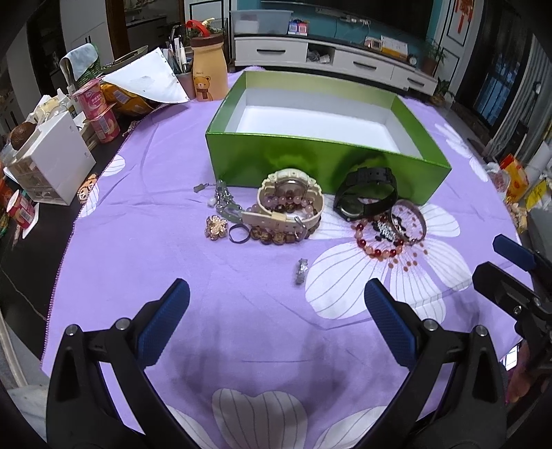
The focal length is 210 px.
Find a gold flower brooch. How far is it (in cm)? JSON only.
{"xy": [215, 226], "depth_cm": 19.7}
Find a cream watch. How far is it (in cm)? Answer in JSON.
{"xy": [289, 203], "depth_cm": 21.9}
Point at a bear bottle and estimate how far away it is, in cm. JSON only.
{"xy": [208, 69], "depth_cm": 31.0}
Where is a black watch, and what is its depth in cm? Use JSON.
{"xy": [365, 197], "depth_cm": 24.1}
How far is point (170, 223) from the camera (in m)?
0.208
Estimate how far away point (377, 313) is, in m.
0.089
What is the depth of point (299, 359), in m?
0.145
